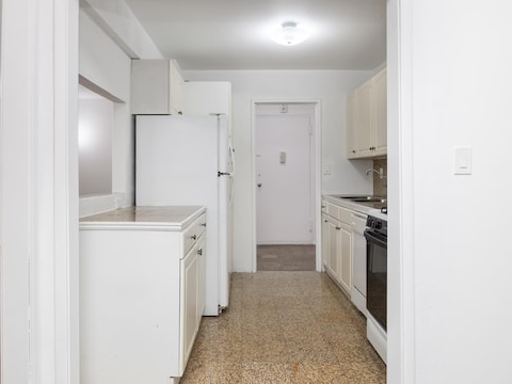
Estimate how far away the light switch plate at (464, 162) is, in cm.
151.5
